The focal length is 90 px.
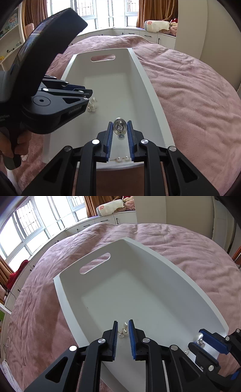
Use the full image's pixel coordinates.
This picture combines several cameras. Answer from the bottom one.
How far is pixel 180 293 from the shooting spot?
0.139m

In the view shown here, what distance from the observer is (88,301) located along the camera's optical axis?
0.226 meters

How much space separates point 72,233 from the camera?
1.333 metres

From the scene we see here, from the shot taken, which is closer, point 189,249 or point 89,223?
point 189,249

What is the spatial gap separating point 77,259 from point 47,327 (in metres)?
0.274

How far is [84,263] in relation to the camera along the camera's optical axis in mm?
171

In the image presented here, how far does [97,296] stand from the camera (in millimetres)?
230

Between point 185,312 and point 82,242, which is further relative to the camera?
point 82,242

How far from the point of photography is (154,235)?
0.380 meters

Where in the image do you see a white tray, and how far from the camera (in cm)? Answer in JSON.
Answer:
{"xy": [67, 301], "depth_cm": 11.5}

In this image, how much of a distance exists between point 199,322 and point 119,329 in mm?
167

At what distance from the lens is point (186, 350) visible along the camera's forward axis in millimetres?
146

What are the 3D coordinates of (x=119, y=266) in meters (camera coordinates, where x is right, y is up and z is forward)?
(-0.006, 0.089, 0.238)

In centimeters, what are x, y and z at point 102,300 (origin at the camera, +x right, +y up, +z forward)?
(-4.8, -0.1, 22.4)

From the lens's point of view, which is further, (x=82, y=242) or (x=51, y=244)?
(x=51, y=244)

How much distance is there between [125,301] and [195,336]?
0.192 metres

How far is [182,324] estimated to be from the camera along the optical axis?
17.5cm

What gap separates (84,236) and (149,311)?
50.1 centimetres
